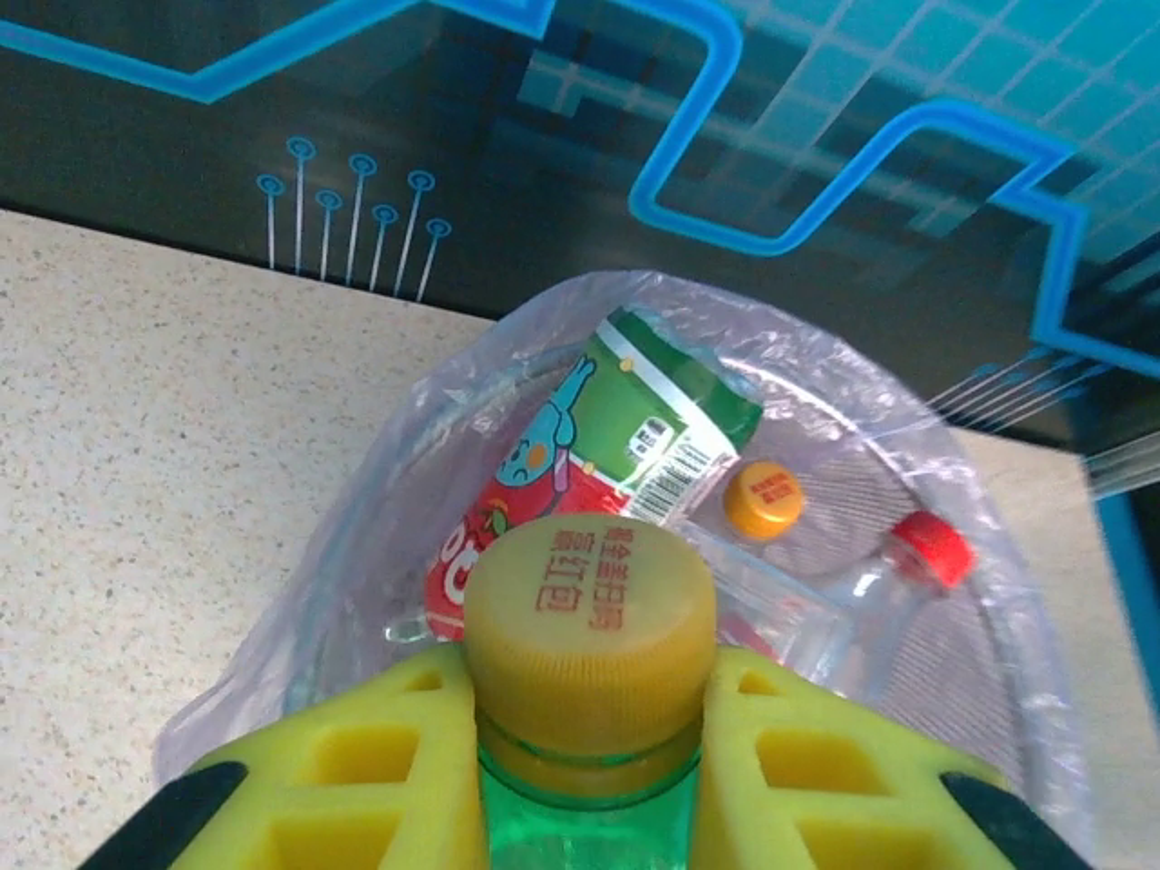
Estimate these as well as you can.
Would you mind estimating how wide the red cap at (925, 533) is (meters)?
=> 0.017
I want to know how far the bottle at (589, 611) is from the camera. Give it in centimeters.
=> 7.5
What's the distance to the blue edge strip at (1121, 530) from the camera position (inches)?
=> 30.5
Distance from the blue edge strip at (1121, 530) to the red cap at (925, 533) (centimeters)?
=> 69.4
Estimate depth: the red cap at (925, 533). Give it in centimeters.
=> 26.8
